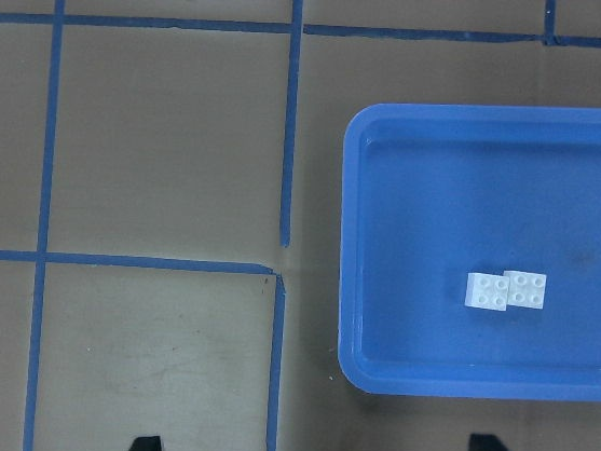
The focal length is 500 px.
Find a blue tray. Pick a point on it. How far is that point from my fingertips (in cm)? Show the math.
Where the fingertips would meet: pixel (317, 440), depth ≈ 16.0 cm
Blue tray: pixel (456, 191), depth ≈ 48.6 cm
Ahead = object depth - fingertip depth = 48.6 - 16.0 = 32.6 cm
Right of the fingertips ≈ 16.0 cm
Down from the fingertips ≈ -12.5 cm
Total distance = √(ahead² + right² + down²) = √(32.6² + 16.0² + (-12.5)²) = 38.4 cm
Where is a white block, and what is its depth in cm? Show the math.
Position in the image: (486, 290)
Edge pixels: (485, 308), (489, 274)
Apparent size = √((489 - 485)² + (308 - 274)²) = 34 px
Physical size ≈ 3.1 cm
Distance = focal length · physical size / apparent size = 500 · 3.1 / 34 = 45.6 cm
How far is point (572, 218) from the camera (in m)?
0.482
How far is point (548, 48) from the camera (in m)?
0.487
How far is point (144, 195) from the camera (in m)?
0.500
